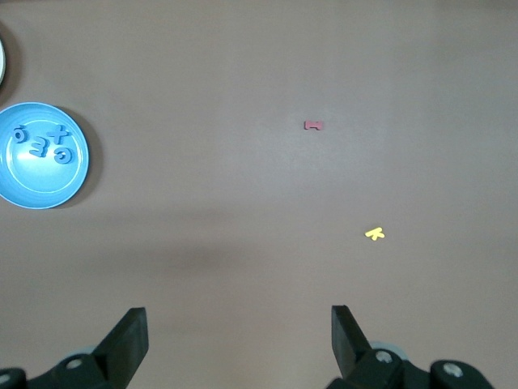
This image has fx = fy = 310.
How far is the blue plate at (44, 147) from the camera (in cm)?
57.5
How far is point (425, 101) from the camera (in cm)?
60.5
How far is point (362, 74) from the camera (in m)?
0.60
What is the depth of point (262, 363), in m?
0.65
